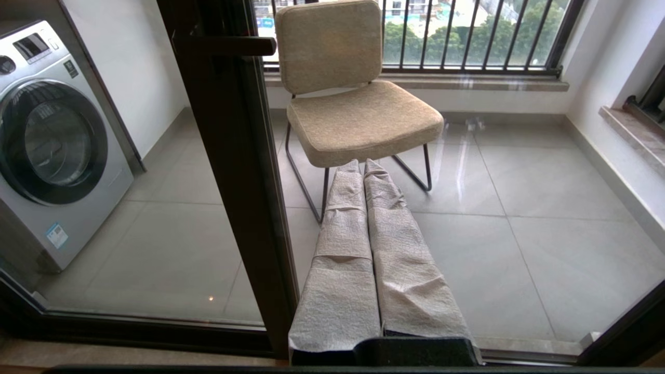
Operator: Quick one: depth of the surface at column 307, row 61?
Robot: 1.55 m
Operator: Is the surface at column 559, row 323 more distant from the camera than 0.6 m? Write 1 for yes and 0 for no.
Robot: 1
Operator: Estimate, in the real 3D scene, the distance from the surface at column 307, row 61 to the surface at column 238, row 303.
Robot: 1.08 m
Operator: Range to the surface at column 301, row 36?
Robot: 1.48 m
